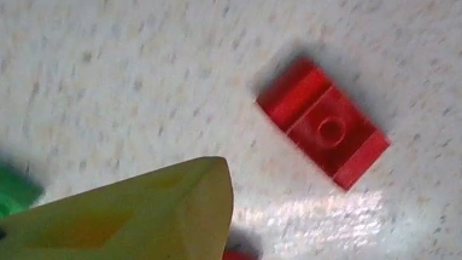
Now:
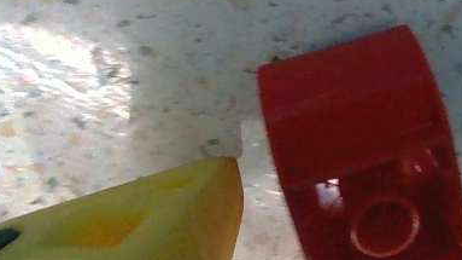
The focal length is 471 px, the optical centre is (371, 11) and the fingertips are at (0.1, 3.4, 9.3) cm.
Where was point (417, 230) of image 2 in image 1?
[343, 129]
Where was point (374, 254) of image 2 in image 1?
[330, 145]
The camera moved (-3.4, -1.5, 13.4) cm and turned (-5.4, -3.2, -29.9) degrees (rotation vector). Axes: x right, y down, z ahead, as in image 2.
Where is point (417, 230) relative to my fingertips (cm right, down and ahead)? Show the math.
Match in image 1: (343, 129)
Lens distortion: small
Without the rotation = (343, 129) rotated by (5.4, 3.2, 29.9) degrees = (326, 62)
Disparity in y = 62 - 230 = -168 px
Pixels from centre = 62 - 11 = 51 px
Depth = (focal length × move down - pixels from centre × move ahead) / disparity = (471 × (-1.5) - 51 × 13.4) / (-168) = (-706.5 - 683.4) / (-168) = -1389.9 / (-168) = 8.3 cm
Right of the camera = (x - centre x) × depth / focal length = (417 - 371) × 8.3 / 471 = 0.8 cm
Down from the camera = (y - centre y) × depth / focal length = (230 - 11) × 8.3 / 471 = 3.9 cm
Offset = (right, down, depth) - fingertips = (0.8, 3.9, 8.3) - (0.1, 3.4, 9.3) = (0.7, 0.5, -1.0) cm
Would the fingertips close on that exact spot? yes
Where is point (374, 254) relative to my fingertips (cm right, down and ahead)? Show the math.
Match in image 1: (330, 145)
Lens distortion: small
Without the rotation = (330, 145) rotated by (5.4, 3.2, 29.9) degrees = (307, 69)
Disparity in y = 69 - 254 = -185 px
Pixels from centre = 69 - 11 = 58 px
Depth = (focal length × move down - pixels from centre × move ahead) / disparity = (471 × (-1.5) - 58 × 13.4) / (-185) = (-706.5 - 777.2) / (-185) = -1483.7 / (-185) = 8.0 cm
Right of the camera = (x - centre x) × depth / focal length = (374 - 371) × 8.0 / 471 = 0.1 cm
Down from the camera = (y - centre y) × depth / focal length = (254 - 11) × 8.0 / 471 = 4.1 cm
Offset = (right, down, depth) - fingertips = (0.1, 4.1, 8.0) - (0.1, 3.4, 9.3) = (0.0, 0.7, -1.3) cm
Would the fingertips close on that exact spot? yes
